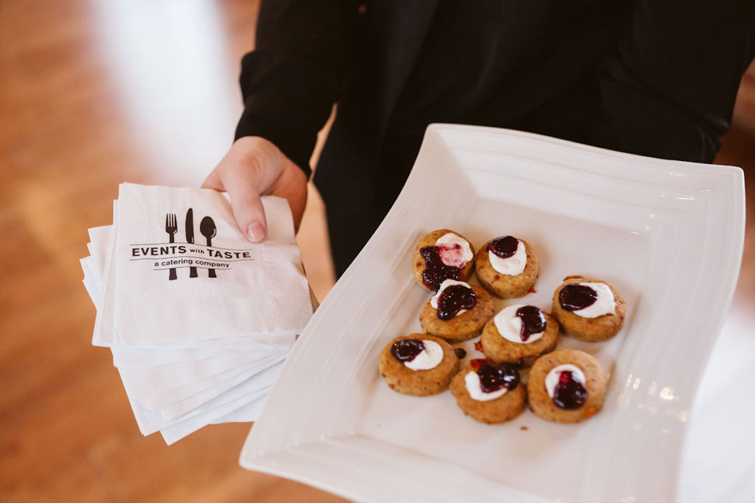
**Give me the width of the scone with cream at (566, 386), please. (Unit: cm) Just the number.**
5.0

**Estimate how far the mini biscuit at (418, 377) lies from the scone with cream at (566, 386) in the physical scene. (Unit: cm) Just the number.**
9.1

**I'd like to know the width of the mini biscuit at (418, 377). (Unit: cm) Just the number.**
5.0

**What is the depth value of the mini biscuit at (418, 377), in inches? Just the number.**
21.4

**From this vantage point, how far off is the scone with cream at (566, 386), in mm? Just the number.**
526

